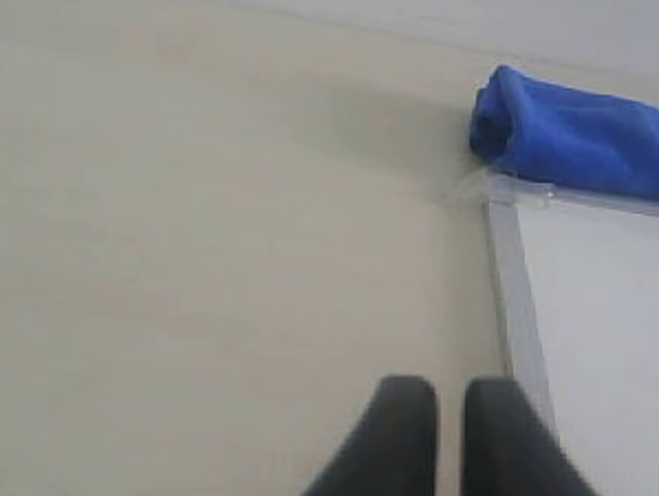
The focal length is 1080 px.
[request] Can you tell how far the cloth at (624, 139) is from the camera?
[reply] 54.6 cm
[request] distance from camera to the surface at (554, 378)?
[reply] 42.3 cm
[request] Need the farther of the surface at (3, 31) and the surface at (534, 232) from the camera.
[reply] The surface at (3, 31)
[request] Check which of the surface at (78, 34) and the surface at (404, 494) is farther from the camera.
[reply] The surface at (78, 34)
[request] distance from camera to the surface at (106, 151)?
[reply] 50.7 cm
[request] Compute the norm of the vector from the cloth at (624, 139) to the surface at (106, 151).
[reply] 25.5 cm
